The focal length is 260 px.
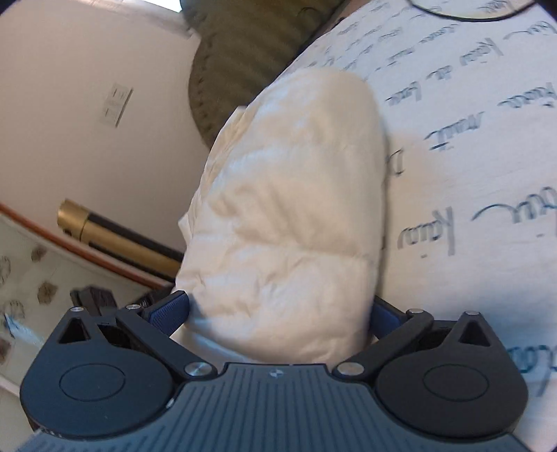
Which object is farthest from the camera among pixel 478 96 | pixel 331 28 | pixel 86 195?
pixel 86 195

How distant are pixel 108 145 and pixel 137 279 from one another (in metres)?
0.703

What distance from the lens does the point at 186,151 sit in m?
0.960

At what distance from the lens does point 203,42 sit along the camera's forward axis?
72.6 centimetres

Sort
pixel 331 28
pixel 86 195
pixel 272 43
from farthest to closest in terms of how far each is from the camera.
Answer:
pixel 86 195
pixel 272 43
pixel 331 28

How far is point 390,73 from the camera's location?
20.4 cm

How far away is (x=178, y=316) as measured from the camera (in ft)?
0.370

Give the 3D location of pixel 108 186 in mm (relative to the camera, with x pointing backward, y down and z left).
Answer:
(-956, -200, 738)

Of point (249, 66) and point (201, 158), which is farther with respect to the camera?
point (201, 158)

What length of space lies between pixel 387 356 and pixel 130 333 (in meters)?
0.078

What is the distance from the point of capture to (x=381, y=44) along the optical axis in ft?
0.795

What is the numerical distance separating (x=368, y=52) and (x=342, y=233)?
0.293 metres

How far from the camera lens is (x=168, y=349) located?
62 millimetres

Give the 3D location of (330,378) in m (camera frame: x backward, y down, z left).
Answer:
(-0.053, 0.035, -0.013)

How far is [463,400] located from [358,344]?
7.0 cm

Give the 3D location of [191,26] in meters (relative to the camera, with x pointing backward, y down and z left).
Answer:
(-0.695, -0.768, 0.314)

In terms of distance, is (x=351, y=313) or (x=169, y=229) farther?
(x=169, y=229)

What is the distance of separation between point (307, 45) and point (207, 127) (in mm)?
497

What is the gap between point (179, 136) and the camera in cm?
92.4

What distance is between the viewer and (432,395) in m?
0.041

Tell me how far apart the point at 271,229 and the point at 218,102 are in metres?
0.892

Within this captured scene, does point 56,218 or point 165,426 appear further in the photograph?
point 56,218

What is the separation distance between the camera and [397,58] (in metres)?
0.202
